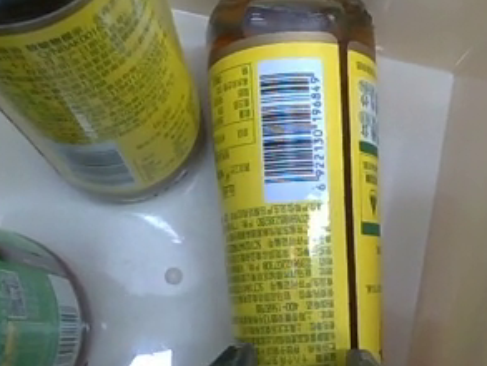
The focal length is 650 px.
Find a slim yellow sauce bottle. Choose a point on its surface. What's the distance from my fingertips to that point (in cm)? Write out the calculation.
Where the fingertips would meet: at (298, 362), depth ≈ 14.8 cm
Slim yellow sauce bottle: at (293, 42), depth ≈ 14.3 cm
Forward = object depth - fingertip depth = 14.3 - 14.8 = -0.5 cm
Right of the fingertips ≈ -0.1 cm
Down from the fingertips ≈ -7.1 cm
Distance = sqrt(forward^2 + right^2 + down^2) = sqrt((-0.5)^2 + (-0.1)^2 + (-7.1)^2) = 7.1 cm
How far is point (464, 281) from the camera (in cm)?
15.5
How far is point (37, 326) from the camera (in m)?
0.13
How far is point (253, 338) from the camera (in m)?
0.15
